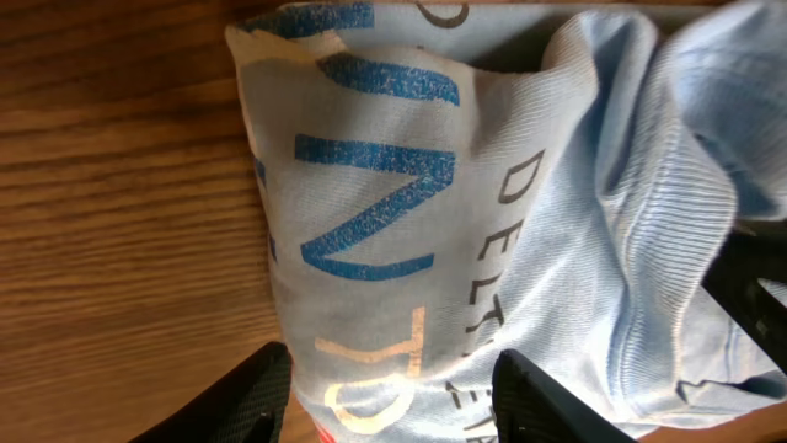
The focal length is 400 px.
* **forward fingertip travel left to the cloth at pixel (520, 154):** 0.013 metres
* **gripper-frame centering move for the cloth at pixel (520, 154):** 0.028 metres to the right, 0.047 metres up
